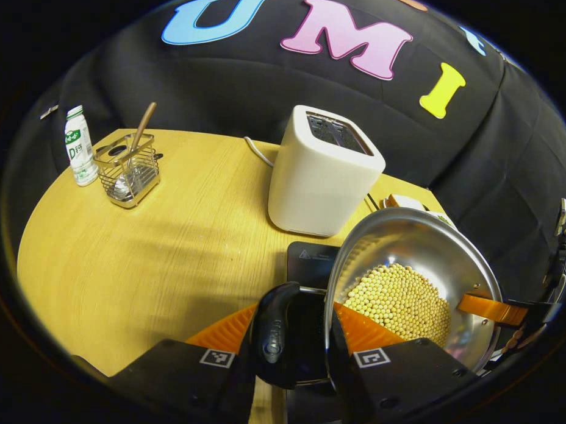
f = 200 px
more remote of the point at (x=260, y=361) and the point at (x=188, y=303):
point at (x=188, y=303)
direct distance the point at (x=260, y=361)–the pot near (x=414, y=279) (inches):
8.9
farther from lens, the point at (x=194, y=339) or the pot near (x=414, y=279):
pot near (x=414, y=279)
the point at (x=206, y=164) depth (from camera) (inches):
15.5
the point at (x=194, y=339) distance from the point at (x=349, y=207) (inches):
9.9
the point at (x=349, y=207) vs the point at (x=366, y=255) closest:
point at (x=366, y=255)
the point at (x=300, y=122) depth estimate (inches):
9.8
